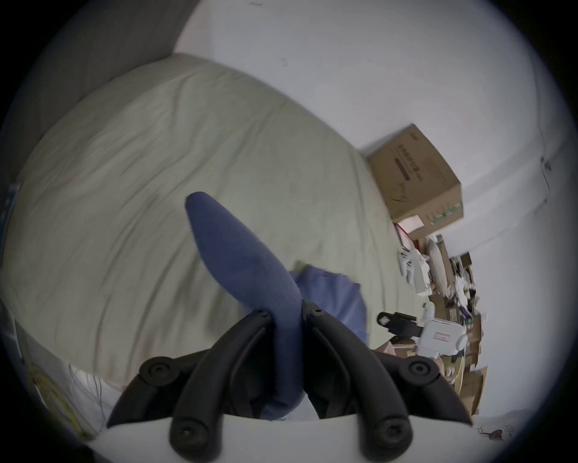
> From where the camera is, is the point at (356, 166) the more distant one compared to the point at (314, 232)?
Yes.
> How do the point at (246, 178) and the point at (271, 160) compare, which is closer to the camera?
point at (246, 178)
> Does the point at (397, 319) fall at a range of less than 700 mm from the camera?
Yes.
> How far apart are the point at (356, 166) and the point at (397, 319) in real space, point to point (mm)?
823
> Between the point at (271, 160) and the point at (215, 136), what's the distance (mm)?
159
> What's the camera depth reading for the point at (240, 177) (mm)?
340
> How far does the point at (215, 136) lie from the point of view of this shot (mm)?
343
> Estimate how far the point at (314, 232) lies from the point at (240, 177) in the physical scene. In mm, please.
211
